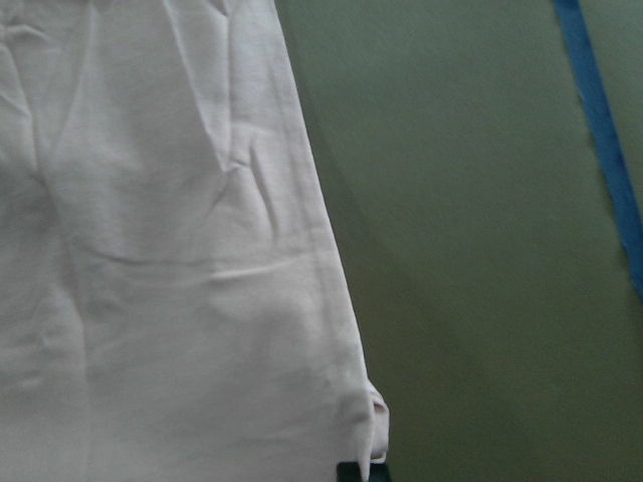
1. What distance separates the surface at [445, 376] from the camera (m)? Round it.
0.19 meters from the camera.
2. From this vantage point, how far off is the surface at [244, 215] (m)? Round it.
About 0.19 meters.
3. What's the z-distance of the surface at [600, 249] from the camera (m)? Round it.
0.19 meters.
4. What distance separates the surface at [354, 78] from the surface at [600, 249] (m)? Round it.
approx 0.12 meters
5. I want to know how far the surface at [244, 215] is from the surface at [445, 376]. Use m. Round it.
The distance is about 0.11 meters.
6. Tell me how far into the scene the surface at [354, 78] sits, measured from the camera. Use m. Round it.
Looks like 0.20 meters.
7. Report the depth value at the surface at [103, 393]. Use m. Round it.
The depth is 0.20 meters.
